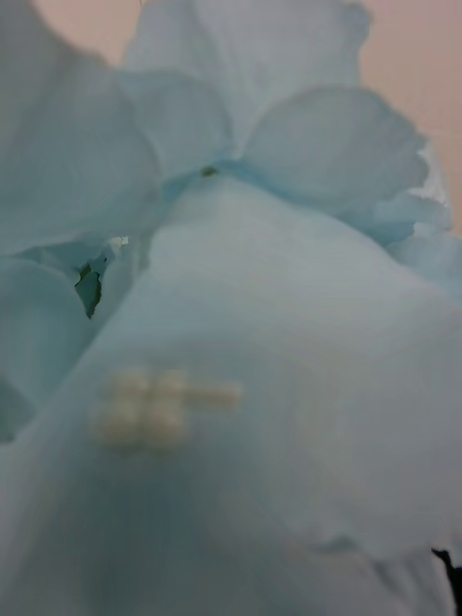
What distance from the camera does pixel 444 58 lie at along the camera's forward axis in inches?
5.72

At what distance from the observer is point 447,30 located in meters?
0.147

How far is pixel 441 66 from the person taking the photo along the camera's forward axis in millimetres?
145

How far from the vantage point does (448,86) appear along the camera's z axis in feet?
0.471

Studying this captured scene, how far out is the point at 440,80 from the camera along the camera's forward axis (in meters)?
0.144

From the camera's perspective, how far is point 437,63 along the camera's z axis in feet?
0.475
